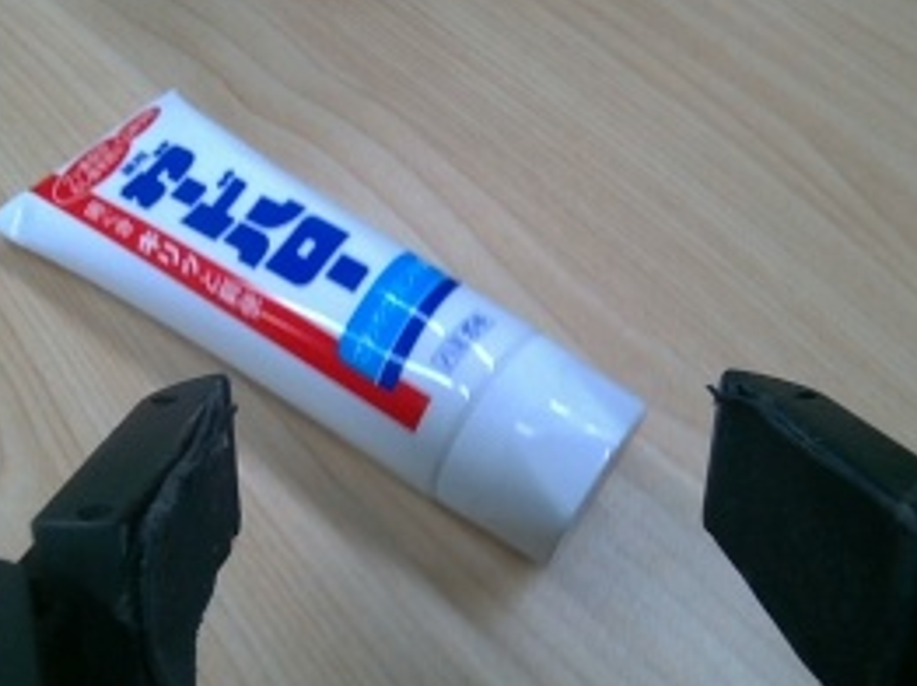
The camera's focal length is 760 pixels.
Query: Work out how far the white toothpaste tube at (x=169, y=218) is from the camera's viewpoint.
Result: 0.168 m
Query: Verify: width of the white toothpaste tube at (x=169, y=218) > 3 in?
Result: no
